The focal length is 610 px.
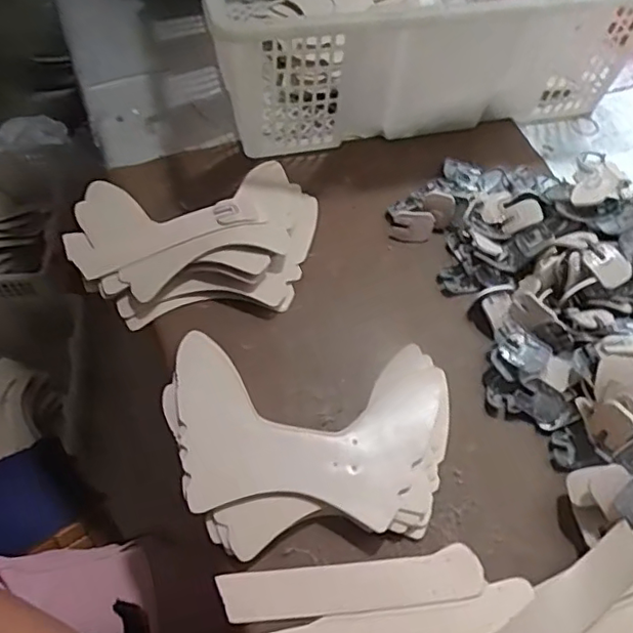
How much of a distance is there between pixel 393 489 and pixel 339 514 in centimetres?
4.5

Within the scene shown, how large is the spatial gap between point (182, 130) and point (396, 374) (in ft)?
1.244

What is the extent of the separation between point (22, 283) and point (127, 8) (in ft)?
1.922

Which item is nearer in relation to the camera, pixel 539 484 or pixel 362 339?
pixel 539 484

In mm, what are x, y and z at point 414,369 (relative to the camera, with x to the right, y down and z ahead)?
(83, 45, 524)

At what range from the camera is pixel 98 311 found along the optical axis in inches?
47.44

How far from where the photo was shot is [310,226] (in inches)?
23.93

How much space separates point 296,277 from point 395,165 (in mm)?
189

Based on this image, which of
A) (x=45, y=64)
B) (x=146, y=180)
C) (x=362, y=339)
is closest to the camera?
(x=362, y=339)

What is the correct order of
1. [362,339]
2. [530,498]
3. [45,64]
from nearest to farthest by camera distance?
[530,498] < [362,339] < [45,64]

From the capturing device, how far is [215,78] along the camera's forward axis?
73.5cm

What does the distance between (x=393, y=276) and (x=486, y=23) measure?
24.8cm

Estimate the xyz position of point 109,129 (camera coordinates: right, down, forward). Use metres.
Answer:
(-0.230, -0.207, 0.682)

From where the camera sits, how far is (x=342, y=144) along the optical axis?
26.73 inches

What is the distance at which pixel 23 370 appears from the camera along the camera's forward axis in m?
1.236

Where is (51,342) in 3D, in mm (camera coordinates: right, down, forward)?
(-541, 53, 1256)

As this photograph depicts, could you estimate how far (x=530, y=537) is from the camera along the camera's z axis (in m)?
0.464

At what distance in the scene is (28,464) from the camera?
2.454ft

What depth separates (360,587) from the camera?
438mm

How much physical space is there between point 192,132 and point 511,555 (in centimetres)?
53.4

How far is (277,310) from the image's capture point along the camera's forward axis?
56.2 centimetres

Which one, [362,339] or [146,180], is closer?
[362,339]

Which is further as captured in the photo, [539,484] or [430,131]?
[430,131]
